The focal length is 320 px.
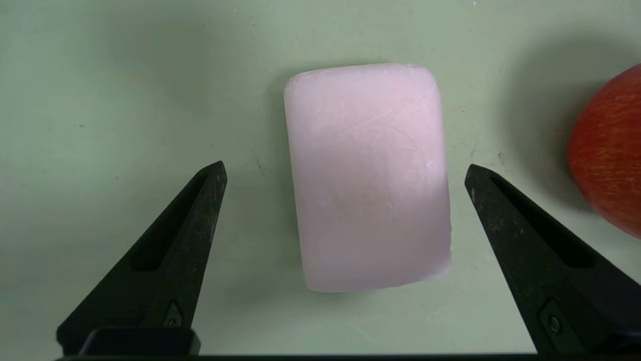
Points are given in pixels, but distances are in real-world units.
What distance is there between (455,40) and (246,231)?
0.13m

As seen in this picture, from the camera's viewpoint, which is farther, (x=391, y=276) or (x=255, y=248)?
(x=255, y=248)

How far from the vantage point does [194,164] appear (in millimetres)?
146

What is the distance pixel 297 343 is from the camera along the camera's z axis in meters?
0.15

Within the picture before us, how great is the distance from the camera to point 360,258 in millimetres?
123

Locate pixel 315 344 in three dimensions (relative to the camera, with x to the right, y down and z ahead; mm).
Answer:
(-2, 76, 152)

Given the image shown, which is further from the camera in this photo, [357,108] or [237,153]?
[237,153]

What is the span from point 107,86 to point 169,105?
2.9 centimetres

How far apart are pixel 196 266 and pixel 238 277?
61 mm

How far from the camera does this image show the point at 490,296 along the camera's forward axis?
0.15m

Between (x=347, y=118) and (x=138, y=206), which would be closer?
(x=347, y=118)

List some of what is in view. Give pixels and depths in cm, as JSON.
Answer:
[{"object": "soap", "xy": [368, 176], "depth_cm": 12.1}]

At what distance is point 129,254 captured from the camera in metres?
0.08

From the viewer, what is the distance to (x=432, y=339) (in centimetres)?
15.3

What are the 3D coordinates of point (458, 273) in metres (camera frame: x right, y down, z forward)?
(0.066, 0.043, 0.152)

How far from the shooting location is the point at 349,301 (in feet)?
0.50

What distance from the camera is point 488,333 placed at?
154mm

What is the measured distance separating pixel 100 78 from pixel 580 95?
8.65 inches
